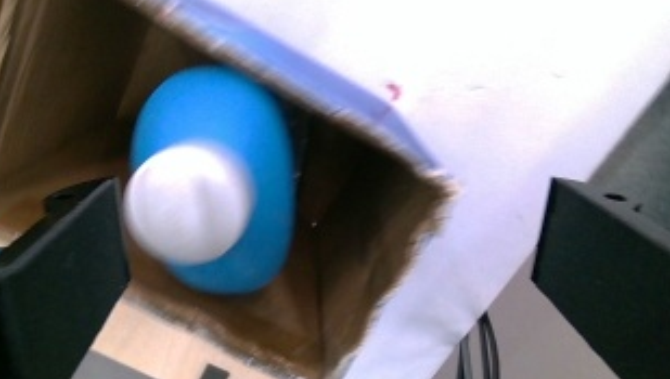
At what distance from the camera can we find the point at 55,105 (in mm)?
189

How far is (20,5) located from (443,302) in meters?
0.316

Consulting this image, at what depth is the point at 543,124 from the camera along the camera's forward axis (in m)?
0.318

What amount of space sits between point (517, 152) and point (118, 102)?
260 mm

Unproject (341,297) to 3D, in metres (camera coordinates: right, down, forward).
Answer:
(0.002, 0.048, 0.208)

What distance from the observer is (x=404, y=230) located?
0.176 meters

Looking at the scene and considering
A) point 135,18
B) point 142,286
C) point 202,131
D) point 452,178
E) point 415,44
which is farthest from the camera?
point 452,178

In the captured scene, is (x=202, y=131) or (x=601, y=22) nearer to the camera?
(x=202, y=131)

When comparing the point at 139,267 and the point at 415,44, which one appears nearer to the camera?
the point at 139,267

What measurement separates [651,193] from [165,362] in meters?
0.422

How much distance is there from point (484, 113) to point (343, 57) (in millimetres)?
98

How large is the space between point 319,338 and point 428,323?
0.590ft

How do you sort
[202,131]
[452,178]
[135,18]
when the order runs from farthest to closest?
1. [452,178]
2. [135,18]
3. [202,131]

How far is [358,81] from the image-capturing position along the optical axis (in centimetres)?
30.3

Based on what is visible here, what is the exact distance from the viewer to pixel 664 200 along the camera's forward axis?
1.323 ft

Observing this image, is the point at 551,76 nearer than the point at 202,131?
No

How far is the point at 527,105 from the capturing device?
1.029 ft

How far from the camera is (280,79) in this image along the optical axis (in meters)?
0.141

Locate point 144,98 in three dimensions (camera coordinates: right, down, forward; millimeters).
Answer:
(-123, -59, 292)

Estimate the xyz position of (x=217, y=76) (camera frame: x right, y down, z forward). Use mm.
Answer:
(-39, -38, 155)

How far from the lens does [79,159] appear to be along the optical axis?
0.218 metres

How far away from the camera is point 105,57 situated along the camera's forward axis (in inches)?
9.00

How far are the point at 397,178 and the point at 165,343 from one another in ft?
0.875
